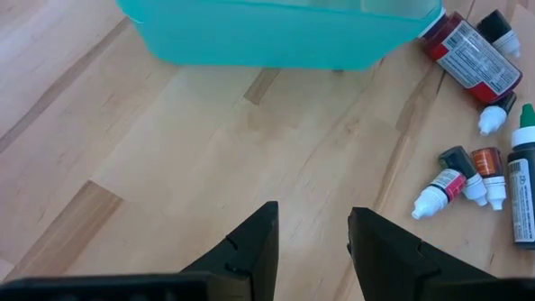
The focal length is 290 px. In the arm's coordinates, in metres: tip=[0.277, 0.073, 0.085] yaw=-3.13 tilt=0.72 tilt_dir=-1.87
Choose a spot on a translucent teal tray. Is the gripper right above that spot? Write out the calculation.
Translucent teal tray: at (325, 34)
Going straight down, the gripper lands at: (273, 236)
Error right in the picture ≈ 0.020 m
Error up in the picture ≈ 0.118 m
Picture right, in the arm's axes = (cos(yaw), sin(yaw)) = (cos(-3.13), sin(-3.13)) = (-1.000, -0.012)
Picture up, in the arm's axes = (-sin(yaw), cos(yaw)) = (0.012, -1.000)
Move = error right × picture right + error up × picture up = 0.020 × (-1.000, -0.012) + 0.118 × (0.012, -1.000) = (-0.019, -0.118) m
Target = tip + move = (0.277, 0.073) + (-0.019, -0.118) = (0.258, -0.045) m
Distance to move = √((-0.019)² + (-0.118)²) = 0.120 m
Lined up (within 0.02 m)? 0.120 ≥ 0.02, so no
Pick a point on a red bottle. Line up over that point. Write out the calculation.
Red bottle: at (457, 48)
Going straight down, the gripper lands at: (273, 236)
Error right in the picture ≈ 0.139 m
Error up in the picture ≈ 0.144 m
Picture right, in the arm's axes = (cos(yaw), sin(yaw)) = (cos(-3.13), sin(-3.13)) = (-1.000, -0.012)
Picture up, in the arm's axes = (-sin(yaw), cos(yaw)) = (0.012, -1.000)
Move = error right × picture right + error up × picture up = 0.139 × (-1.000, -0.012) + 0.144 × (0.012, -1.000) = (-0.137, -0.146) m
Target = tip + move = (0.277, 0.073) + (-0.137, -0.146) = (0.140, -0.073) m
Distance to move = √((-0.137)² + (-0.146)²) = 0.200 m
Lined up before the move (within 0.02 m)? 0.200 ≥ 0.02, so no
